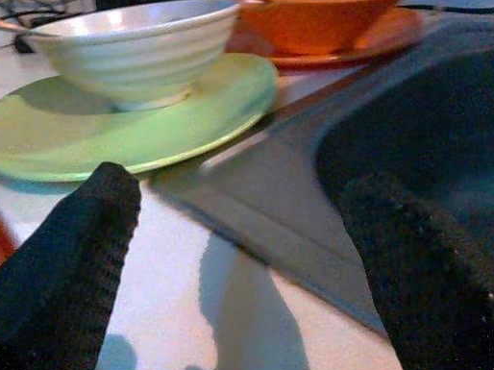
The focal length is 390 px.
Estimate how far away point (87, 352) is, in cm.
6.9
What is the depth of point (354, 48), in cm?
35.4
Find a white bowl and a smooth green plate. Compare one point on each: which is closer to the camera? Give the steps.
White bowl: pixel (139, 55), depth ~ 22.9 cm
Smooth green plate: pixel (50, 131), depth ~ 26.8 cm
Comparison: 22.9 < 26.8
Answer: white bowl
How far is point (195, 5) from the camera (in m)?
0.331
